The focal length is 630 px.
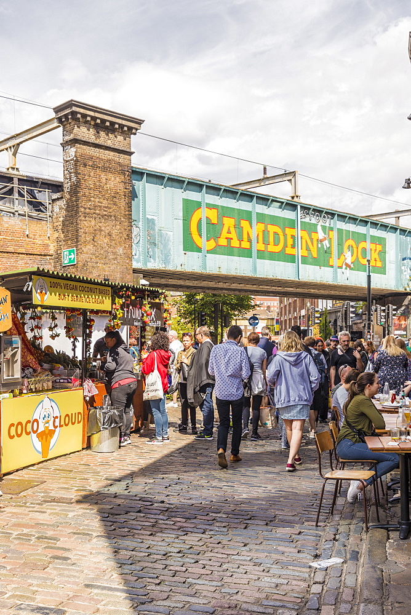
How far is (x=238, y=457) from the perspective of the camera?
938 centimetres

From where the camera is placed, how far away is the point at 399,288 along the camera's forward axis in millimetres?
34688

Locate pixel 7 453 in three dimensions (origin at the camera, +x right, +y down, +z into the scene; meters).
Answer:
(-2.69, 1.98, 8.56)

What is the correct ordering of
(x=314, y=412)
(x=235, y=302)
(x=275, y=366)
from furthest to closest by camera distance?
(x=235, y=302), (x=314, y=412), (x=275, y=366)

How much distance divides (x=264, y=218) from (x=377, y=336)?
554 inches

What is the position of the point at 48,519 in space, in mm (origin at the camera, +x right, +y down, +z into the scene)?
(-1604, 2178, 6465)

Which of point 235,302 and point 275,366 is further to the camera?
point 235,302

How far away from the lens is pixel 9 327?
858cm

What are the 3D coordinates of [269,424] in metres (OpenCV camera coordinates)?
(1.39, 2.52, 13.63)

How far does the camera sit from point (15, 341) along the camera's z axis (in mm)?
8930

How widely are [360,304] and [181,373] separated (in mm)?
30493

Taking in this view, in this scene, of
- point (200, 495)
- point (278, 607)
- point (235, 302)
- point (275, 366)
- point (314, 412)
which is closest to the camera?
point (278, 607)

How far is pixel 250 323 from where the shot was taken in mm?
42062

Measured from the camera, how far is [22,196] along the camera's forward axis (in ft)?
102

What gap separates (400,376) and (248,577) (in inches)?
242

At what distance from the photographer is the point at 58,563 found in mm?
5219

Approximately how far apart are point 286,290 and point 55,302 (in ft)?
72.7

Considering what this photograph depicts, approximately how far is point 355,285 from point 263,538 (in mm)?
26336

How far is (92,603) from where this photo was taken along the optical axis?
4.43m

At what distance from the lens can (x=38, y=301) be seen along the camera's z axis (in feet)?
30.4

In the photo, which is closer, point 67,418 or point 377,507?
point 377,507

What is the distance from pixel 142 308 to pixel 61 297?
379 centimetres

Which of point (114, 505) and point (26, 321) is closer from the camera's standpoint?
point (114, 505)
